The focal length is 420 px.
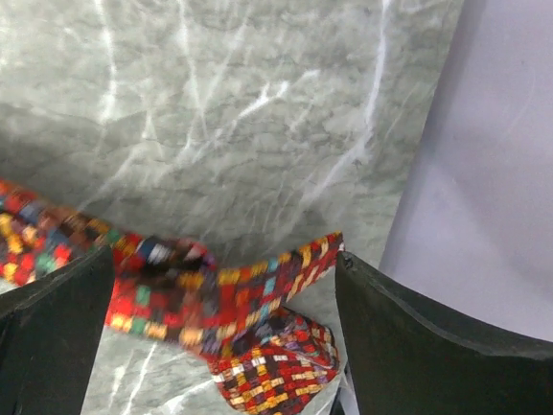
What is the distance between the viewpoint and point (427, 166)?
238mm

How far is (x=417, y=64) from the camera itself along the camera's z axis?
20.7cm

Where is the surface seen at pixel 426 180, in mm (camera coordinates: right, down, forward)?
(83, -15, 241)

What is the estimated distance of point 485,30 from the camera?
210mm

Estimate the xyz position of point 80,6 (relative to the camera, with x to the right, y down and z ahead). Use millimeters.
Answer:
(-80, -82, 162)

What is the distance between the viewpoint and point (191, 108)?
189mm

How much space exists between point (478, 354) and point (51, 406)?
9.4 cm

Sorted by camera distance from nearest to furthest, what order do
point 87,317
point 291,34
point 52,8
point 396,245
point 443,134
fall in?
point 87,317, point 52,8, point 291,34, point 443,134, point 396,245

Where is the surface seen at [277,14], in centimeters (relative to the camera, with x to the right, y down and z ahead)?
(0.0, -8.4, 18.2)

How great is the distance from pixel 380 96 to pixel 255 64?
0.064 metres

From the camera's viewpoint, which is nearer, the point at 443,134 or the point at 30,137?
the point at 30,137

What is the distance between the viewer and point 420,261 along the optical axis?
249 millimetres

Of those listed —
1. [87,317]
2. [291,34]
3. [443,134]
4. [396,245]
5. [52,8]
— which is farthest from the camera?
[396,245]

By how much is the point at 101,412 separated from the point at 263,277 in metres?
0.151

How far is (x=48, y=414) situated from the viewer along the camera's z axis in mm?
94

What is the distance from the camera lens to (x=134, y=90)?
18.0 cm

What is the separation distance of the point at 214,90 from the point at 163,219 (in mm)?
69

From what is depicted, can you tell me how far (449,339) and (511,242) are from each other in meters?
0.136

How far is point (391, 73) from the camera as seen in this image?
205 mm

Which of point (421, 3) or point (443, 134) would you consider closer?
point (421, 3)

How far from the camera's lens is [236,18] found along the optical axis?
179 millimetres

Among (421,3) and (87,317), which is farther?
(421,3)

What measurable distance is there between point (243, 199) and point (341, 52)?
0.276 feet
